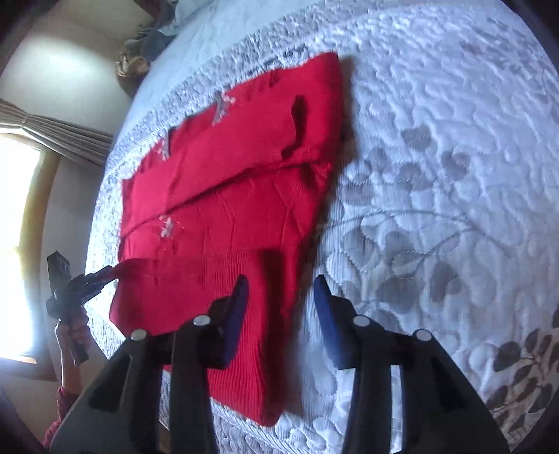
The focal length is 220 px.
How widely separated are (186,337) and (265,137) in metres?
0.201

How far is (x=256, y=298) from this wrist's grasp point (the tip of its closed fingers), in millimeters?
49

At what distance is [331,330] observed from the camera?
0.254 feet

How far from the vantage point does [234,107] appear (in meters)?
0.271

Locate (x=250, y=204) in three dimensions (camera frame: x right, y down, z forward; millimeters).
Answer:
(-29, -24, 206)

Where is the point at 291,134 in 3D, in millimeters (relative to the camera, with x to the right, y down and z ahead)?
(10, -90, 190)

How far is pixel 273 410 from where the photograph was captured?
0.456 feet

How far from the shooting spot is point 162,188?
1.056ft

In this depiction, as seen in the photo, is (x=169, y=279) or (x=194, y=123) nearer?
(x=169, y=279)

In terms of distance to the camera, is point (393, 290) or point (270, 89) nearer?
point (393, 290)

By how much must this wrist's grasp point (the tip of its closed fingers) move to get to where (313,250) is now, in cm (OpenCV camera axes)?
(2.4, -2.0, 3.2)

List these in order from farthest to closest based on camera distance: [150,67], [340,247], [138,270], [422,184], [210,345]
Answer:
[150,67] > [138,270] > [340,247] > [422,184] > [210,345]

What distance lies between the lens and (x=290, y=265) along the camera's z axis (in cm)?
16.6

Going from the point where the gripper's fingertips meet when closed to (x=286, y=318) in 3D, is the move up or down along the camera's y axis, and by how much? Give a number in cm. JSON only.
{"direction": "down", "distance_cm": 3.3}

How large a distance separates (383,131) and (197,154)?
0.251 meters

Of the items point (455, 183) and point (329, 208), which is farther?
point (329, 208)

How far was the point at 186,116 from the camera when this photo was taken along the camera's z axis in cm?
36.3

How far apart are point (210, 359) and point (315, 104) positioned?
0.211 m

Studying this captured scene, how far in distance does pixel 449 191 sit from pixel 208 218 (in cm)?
23.4

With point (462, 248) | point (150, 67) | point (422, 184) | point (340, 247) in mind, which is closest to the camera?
point (462, 248)

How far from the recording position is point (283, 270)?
0.552 ft

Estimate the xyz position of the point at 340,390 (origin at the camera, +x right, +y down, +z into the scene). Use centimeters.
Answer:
(4.3, 11.6, 11.8)

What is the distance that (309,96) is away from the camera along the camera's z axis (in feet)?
0.616

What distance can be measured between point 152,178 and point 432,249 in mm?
443

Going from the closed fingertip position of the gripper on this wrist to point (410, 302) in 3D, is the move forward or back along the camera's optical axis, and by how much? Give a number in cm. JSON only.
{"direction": "back", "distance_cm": 2.0}

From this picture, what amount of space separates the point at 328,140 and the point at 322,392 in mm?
196

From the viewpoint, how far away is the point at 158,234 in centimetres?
29.9
